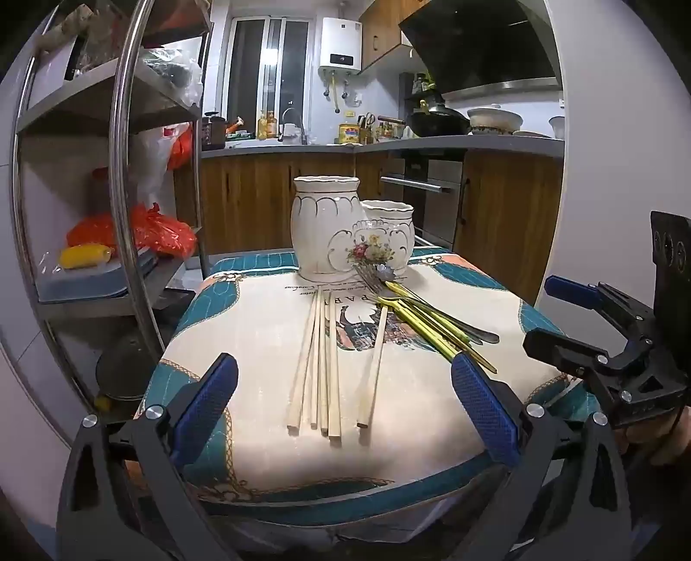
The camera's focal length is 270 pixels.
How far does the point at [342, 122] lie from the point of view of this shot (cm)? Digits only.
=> 197.8
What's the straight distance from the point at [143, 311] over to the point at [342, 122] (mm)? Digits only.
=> 2169
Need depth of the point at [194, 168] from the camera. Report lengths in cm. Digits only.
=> 74.9
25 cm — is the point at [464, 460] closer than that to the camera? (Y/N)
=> Y
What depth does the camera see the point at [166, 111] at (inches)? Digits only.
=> 20.0
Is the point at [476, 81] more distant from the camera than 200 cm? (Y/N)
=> N
